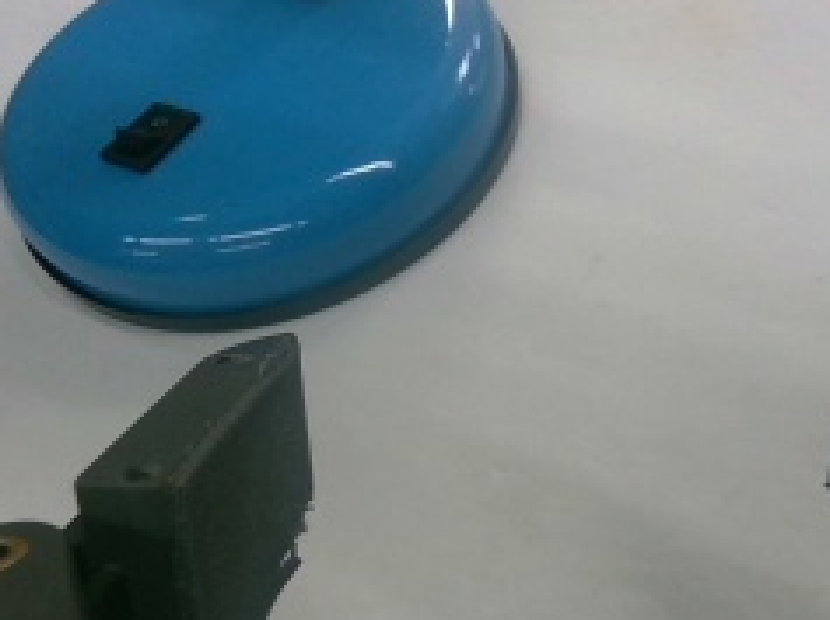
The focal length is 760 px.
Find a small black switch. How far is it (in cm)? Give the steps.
Position in the image: (148, 138)
Opposite edges: (119, 165), (176, 108)
Span in the image = √((176 − 119)² + (165 − 108)²) = 81 px
Real span ≈ 2.0 cm
Distance = focal length × real span / span in the image = 760 × 2.0 / 81 = 18.8 cm
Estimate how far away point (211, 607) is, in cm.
7.3
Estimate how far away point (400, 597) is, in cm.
14.3
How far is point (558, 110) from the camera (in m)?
0.210
